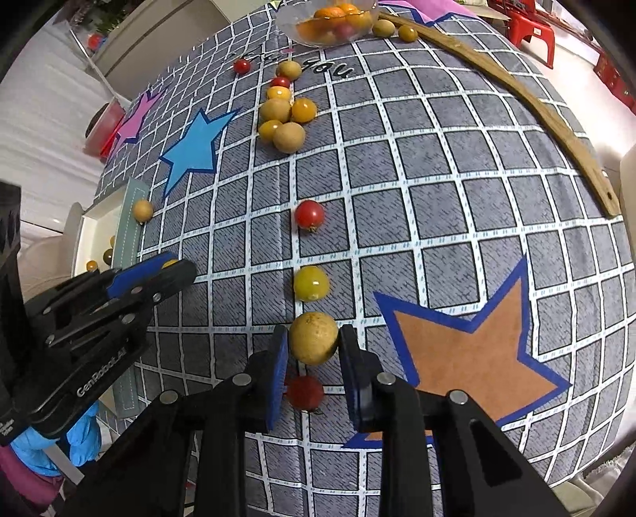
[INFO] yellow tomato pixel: (311, 282)
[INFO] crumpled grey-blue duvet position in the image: Crumpled grey-blue duvet not visible
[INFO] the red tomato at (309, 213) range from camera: 151 millimetres
